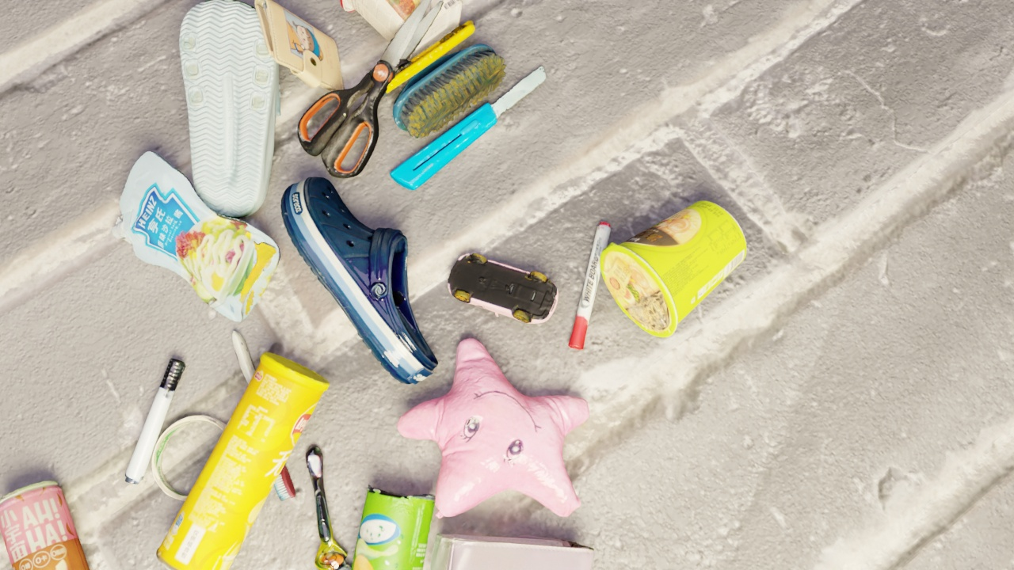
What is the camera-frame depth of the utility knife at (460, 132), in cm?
84.2
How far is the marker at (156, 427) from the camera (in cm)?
75.2
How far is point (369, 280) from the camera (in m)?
0.702
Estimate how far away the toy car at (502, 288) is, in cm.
78.2
